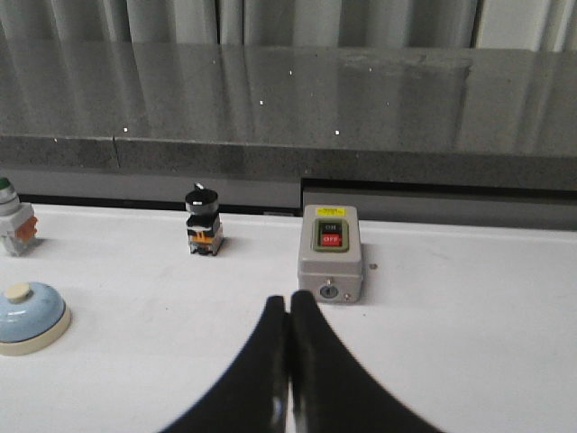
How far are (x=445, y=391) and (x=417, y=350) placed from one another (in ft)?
0.131

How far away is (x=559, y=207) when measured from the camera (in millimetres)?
513

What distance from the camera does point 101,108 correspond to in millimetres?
625

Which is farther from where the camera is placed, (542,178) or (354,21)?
(354,21)

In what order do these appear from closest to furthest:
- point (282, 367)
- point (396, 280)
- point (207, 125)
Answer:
point (282, 367) → point (396, 280) → point (207, 125)

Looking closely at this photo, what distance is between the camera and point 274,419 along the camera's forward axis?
0.063 metres

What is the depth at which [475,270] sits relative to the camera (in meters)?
0.459

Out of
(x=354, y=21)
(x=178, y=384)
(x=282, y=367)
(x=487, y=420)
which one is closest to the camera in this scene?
(x=282, y=367)

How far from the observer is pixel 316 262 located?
1.293 feet

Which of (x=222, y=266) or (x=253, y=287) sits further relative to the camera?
(x=222, y=266)

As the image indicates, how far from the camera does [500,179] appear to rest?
49.0cm

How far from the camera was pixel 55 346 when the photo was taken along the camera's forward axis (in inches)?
14.55

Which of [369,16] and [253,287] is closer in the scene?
[253,287]

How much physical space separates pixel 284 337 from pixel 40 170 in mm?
572

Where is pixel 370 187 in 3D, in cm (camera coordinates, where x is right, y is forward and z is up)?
(10.1, 53.3, 2.3)

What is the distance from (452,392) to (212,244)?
0.264 m

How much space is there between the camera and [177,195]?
558 millimetres

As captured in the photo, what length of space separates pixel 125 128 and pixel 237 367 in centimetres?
52.5

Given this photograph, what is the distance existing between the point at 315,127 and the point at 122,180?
252 millimetres

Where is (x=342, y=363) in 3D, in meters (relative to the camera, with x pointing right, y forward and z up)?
(0.010, 0.079, -0.028)

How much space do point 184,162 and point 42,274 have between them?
189 millimetres

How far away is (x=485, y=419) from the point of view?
12.27 inches

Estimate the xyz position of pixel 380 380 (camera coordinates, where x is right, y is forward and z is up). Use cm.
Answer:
(7.2, 34.1, -13.3)
